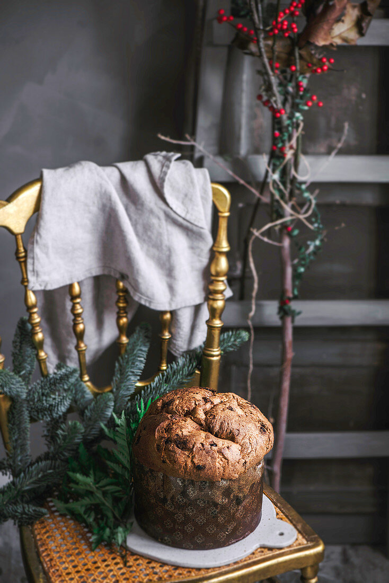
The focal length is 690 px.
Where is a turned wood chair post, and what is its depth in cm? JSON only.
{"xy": [215, 292], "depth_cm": 116.5}
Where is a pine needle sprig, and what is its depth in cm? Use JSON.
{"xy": [131, 366], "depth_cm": 112.2}
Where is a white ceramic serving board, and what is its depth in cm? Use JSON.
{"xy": [221, 555], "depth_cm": 93.2}
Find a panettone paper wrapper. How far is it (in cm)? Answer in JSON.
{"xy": [197, 508], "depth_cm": 90.5}
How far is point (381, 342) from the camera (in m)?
1.63
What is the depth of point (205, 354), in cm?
116.6
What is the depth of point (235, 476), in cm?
90.4
